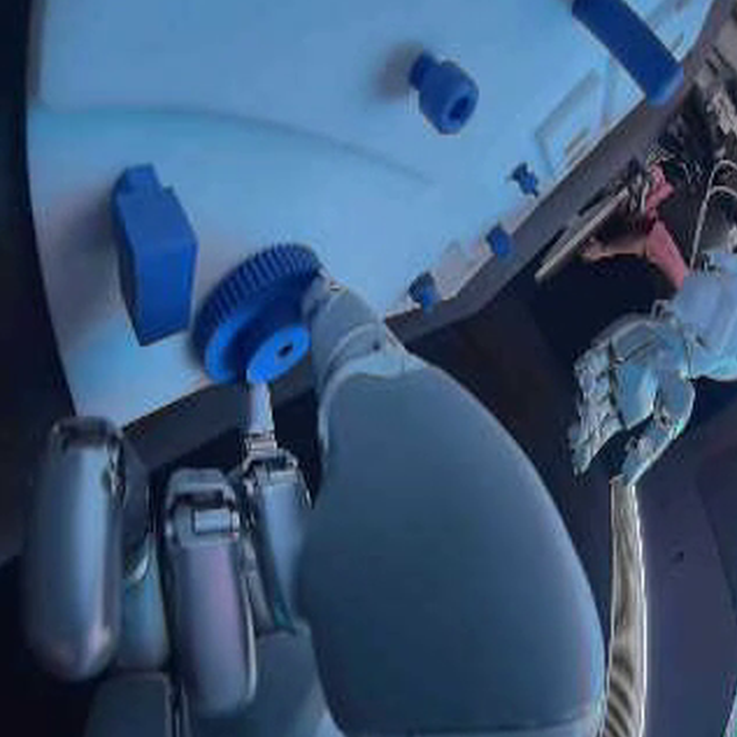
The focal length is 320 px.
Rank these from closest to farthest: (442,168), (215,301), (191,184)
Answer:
(191,184) → (215,301) → (442,168)

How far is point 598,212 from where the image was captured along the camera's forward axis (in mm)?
1217

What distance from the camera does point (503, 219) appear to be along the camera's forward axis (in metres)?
0.276

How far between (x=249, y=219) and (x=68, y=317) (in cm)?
5.9

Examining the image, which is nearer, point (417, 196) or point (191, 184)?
point (191, 184)

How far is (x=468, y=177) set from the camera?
17.1 centimetres

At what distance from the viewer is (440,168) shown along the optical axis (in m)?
0.145

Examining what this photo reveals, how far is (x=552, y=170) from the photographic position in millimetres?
221

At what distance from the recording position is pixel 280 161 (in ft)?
0.278

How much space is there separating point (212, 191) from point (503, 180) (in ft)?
0.648

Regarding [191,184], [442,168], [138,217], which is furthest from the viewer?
[442,168]

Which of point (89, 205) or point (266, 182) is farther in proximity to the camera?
point (266, 182)

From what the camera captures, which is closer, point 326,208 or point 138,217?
point 138,217

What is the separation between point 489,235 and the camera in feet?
0.909

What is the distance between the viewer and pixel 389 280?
0.216m

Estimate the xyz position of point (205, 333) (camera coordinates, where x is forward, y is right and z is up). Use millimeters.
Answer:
(106, -59, 12)

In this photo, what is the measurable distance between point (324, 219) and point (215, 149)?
0.058 metres

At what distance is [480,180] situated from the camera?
7.16 inches

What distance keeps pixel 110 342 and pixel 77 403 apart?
0.026 m

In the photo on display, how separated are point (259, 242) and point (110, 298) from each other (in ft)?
0.169

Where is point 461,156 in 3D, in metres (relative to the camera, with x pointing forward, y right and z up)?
(0.148, 0.048, 0.088)

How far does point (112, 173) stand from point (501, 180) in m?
0.220

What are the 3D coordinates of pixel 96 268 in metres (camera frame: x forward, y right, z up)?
(0.060, -0.067, 0.024)
